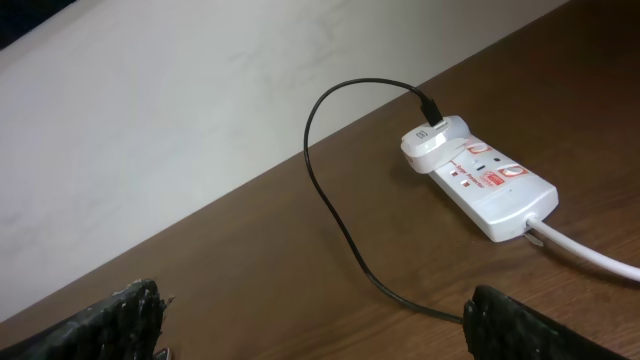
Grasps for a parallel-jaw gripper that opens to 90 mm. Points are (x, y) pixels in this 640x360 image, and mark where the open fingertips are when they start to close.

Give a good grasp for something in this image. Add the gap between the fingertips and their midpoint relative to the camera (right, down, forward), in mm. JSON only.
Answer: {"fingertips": [[334, 234], [353, 222]], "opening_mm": 26, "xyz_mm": [32, 59, 388]}

